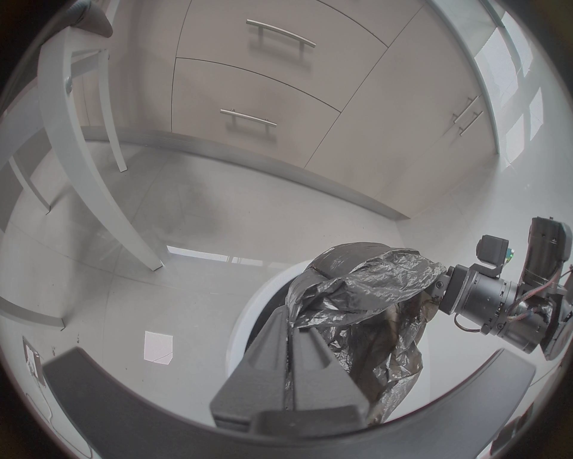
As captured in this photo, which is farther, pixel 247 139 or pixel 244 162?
pixel 244 162

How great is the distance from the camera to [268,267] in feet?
1.349

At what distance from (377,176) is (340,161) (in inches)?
7.27

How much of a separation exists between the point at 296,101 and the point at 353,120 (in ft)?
0.568

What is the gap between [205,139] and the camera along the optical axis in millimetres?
397

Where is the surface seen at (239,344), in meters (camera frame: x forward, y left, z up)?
(0.102, 0.037, -0.090)

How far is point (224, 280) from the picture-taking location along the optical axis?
13.60 inches

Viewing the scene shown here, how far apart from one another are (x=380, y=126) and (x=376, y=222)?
0.548 metres

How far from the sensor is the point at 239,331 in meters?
0.107

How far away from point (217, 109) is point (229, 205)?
277mm

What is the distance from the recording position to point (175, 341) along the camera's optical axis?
0.232 metres

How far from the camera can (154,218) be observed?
335 mm

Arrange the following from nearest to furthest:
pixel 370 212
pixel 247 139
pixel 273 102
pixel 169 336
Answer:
pixel 169 336, pixel 273 102, pixel 247 139, pixel 370 212

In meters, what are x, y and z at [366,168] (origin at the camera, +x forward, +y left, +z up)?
(0.512, -0.302, 0.228)

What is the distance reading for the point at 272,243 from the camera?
0.454 m

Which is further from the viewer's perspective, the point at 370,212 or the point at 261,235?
the point at 370,212

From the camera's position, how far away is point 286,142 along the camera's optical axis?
1.418ft

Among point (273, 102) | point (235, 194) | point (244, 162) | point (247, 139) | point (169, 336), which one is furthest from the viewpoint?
point (244, 162)

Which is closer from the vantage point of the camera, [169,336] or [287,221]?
[169,336]

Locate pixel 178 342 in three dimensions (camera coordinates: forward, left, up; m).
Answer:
(0.234, 0.223, -0.235)

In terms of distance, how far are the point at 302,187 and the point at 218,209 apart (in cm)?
36.7

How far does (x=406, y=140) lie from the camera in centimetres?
39.4

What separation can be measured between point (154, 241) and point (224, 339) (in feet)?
0.941
